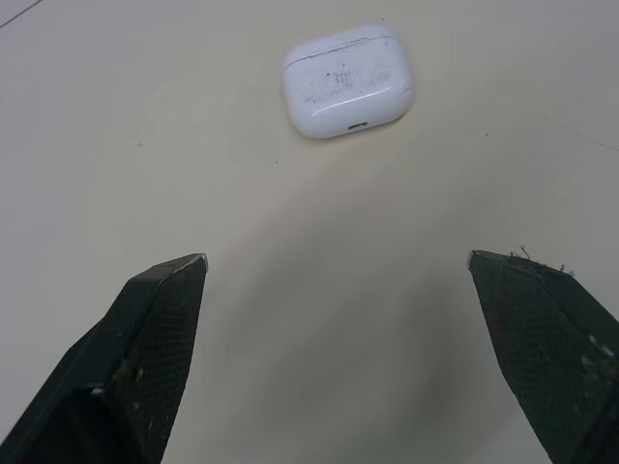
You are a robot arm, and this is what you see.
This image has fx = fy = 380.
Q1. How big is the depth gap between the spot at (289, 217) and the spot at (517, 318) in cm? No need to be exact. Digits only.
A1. 7

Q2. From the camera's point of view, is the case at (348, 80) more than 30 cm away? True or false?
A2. False.

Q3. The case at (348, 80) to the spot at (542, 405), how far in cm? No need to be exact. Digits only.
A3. 12

